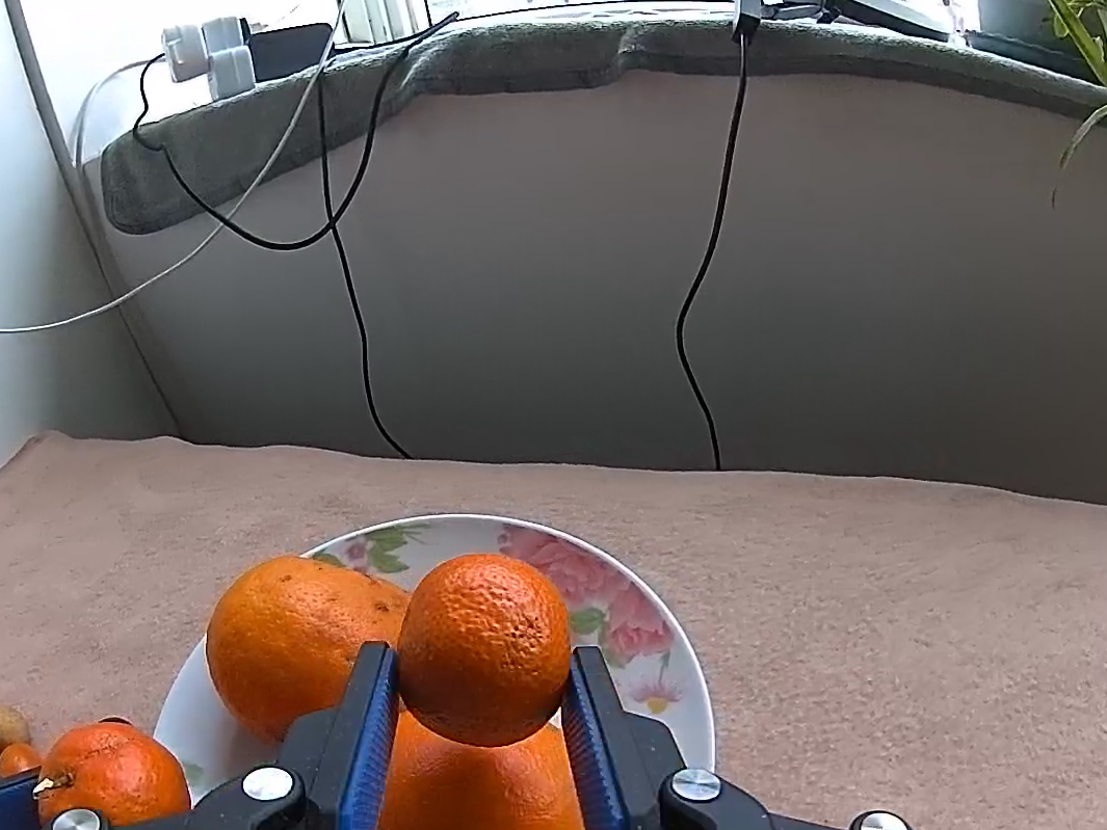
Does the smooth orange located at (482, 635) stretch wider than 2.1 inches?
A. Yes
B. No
B
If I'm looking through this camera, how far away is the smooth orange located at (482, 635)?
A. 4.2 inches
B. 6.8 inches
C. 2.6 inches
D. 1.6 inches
A
